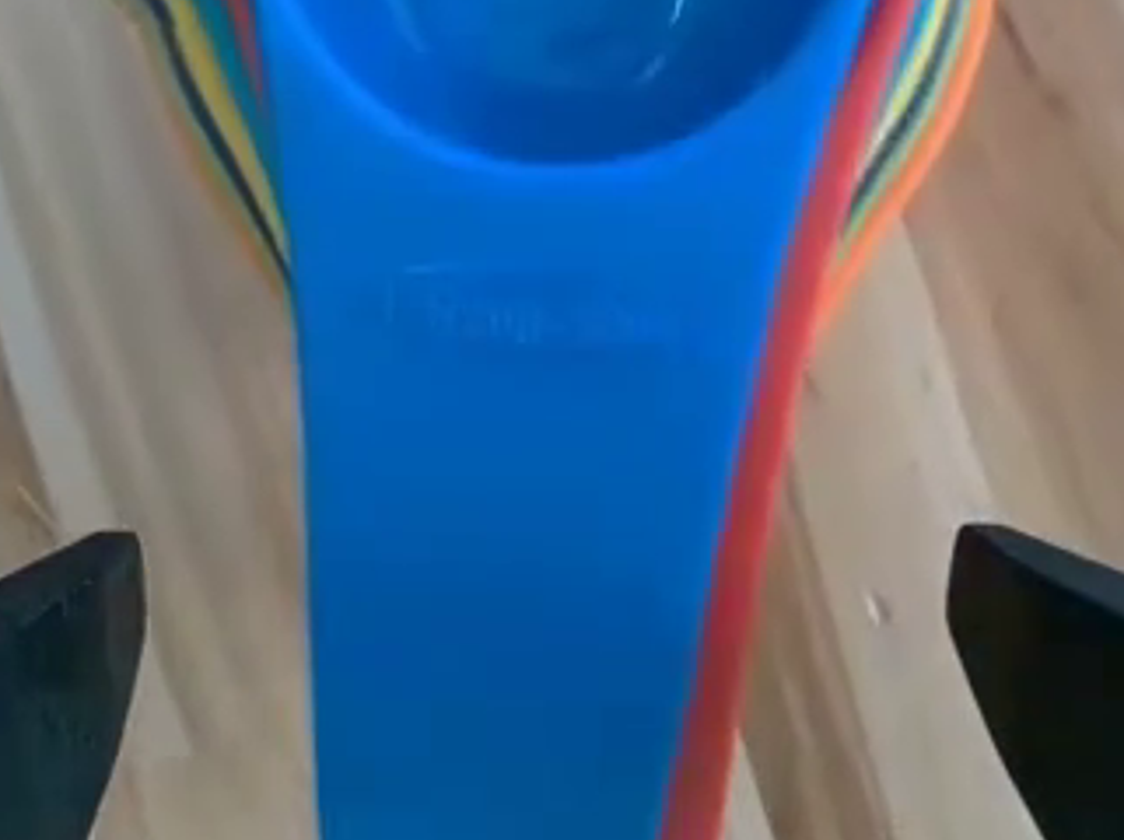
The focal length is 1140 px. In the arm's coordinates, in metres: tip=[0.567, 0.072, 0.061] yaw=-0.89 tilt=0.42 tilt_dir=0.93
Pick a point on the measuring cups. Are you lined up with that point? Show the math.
Measuring cups: at (551, 274)
Where the gripper would land: (560, 572)
Offset right in the picture ≈ 0.000 m
Offset up in the picture ≈ 0.026 m
Picture right, in the arm's axes = (cos(yaw), sin(yaw)) = (cos(-0.89), sin(-0.89)) = (0.629, -0.777)
Picture up, in the arm's axes = (-sin(yaw), cos(yaw)) = (0.777, 0.629)
Move = offset right × picture right + offset up × picture up = 0.000 × (0.629, -0.777) + 0.026 × (0.777, 0.629) = (0.020, 0.016) m
New position = tip + move = (0.567, 0.072) + (0.020, 0.016) = (0.587, 0.088) m
Length of the move = √(0.020² + 0.016²) = 0.026 m
Lined up (within 0.02 m)? 0.026 ≥ 0.02, so no
